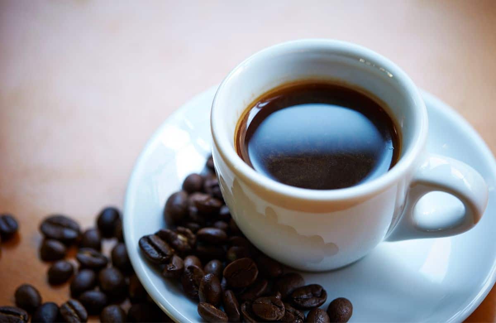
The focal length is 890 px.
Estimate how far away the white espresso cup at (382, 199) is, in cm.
26.5
